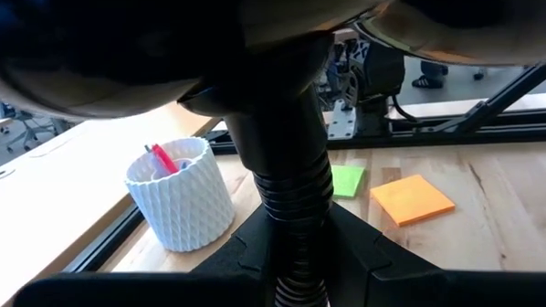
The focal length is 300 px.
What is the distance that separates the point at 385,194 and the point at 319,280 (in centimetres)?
34.4

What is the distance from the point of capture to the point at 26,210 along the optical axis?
2.173 feet

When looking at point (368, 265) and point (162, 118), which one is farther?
point (162, 118)

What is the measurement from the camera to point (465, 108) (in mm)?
530

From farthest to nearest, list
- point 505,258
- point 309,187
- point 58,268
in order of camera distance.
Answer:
point 58,268, point 505,258, point 309,187

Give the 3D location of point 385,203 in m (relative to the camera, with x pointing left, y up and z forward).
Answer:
(-0.149, -0.066, 0.388)

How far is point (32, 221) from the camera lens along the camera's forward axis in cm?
60.9

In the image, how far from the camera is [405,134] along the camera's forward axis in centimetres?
49.9

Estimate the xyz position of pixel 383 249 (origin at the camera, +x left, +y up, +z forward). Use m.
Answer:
(-0.025, -0.022, 0.067)

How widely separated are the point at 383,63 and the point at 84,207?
0.630 meters

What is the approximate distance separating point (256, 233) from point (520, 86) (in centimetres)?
49.2

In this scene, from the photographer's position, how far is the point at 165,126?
938 millimetres

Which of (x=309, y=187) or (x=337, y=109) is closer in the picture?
(x=309, y=187)

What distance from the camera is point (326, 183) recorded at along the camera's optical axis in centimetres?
8.2

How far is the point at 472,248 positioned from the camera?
308 mm

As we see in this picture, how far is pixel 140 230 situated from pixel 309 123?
0.471 meters

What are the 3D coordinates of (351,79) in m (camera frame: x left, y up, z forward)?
(-0.125, 0.119, 0.476)

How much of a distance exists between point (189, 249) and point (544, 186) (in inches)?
17.86

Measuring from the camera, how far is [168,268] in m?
0.383

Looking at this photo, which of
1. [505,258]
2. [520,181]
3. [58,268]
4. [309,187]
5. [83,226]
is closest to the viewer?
[309,187]

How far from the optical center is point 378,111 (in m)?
0.496

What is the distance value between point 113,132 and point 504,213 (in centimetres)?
106.7

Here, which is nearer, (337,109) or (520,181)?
(520,181)
